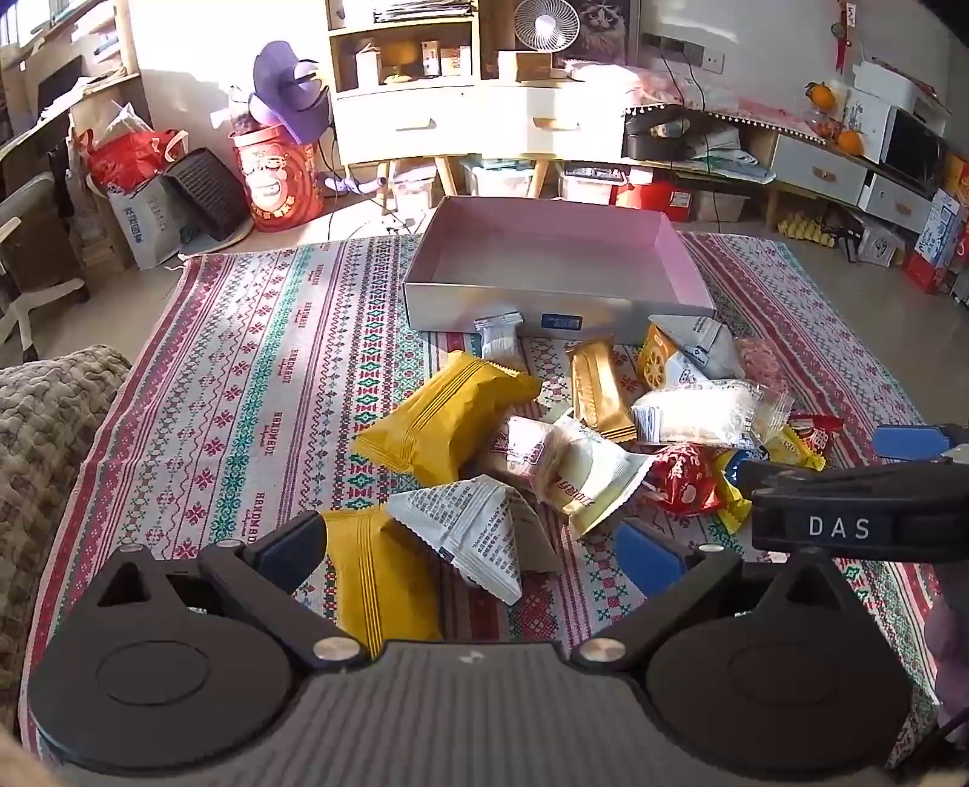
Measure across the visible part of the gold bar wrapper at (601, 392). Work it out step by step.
True size ≈ 3.2 cm
Opposite edges: (572, 401), (618, 388)
Size in pixels = sqrt((618 - 572)^2 + (401 - 388)^2) = 48 px
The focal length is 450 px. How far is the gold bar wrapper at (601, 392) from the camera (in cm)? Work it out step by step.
Distance from the camera = focal length * true size / size in pixels = 450 * 3.2 / 48 = 30.0 cm
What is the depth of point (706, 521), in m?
0.24
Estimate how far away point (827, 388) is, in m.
0.31
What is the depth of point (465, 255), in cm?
44.6
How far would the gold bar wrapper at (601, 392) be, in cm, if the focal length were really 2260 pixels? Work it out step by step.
Distance from the camera = focal length * true size / size in pixels = 2260 * 3.2 / 48 = 150.7 cm
